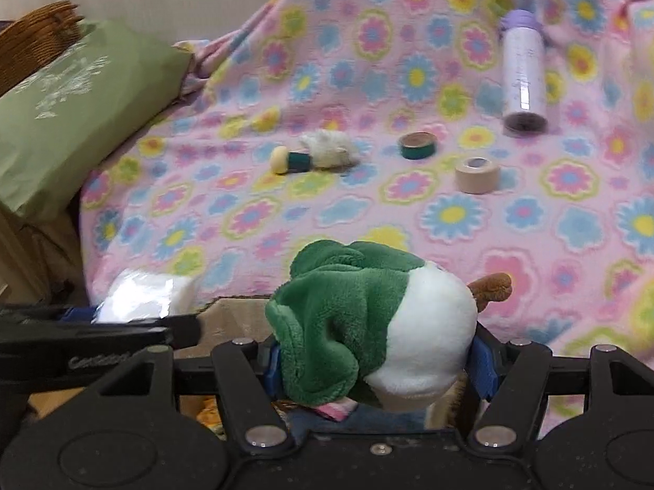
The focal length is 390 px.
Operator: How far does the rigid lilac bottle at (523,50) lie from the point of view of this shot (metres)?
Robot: 0.484m.
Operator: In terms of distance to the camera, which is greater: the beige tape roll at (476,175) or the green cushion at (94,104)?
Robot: The green cushion.
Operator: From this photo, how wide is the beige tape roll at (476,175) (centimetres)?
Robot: 4.7cm.
